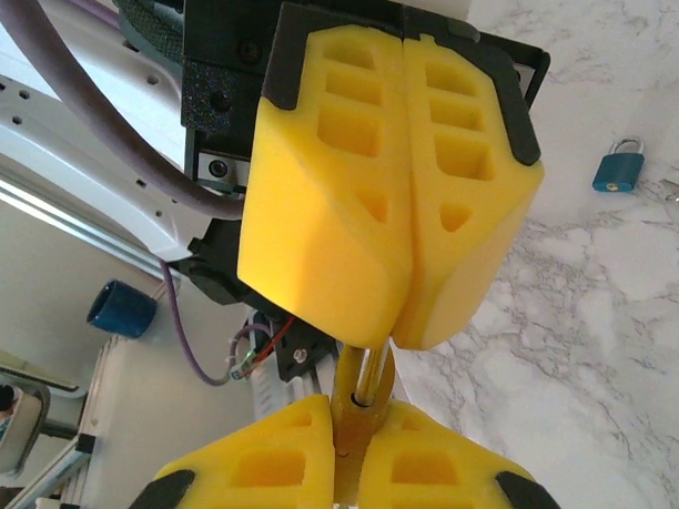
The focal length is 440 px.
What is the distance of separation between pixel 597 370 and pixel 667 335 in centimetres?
4.0

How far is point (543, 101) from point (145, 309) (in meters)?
0.696

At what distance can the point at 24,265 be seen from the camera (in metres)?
1.693

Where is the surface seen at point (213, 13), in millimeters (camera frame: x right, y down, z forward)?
(-31, -59, 106)

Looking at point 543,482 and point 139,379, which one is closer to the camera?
point 543,482

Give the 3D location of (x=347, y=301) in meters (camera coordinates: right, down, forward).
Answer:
(0.001, 0.007, 0.063)

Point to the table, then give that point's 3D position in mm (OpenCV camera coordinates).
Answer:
(610, 322), at (159, 40, 252)

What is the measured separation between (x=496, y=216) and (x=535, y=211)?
29.2 cm

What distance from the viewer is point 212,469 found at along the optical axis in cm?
6.5

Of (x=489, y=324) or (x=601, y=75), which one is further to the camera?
(x=601, y=75)

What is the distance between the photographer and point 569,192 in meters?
0.316

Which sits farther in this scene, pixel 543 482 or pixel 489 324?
pixel 489 324

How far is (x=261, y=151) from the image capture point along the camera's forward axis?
6.9 centimetres

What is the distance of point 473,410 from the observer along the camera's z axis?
28.4 cm

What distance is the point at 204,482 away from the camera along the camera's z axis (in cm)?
6.1

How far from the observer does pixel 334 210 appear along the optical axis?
61 millimetres

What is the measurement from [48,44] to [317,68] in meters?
0.054

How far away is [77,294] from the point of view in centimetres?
179.8
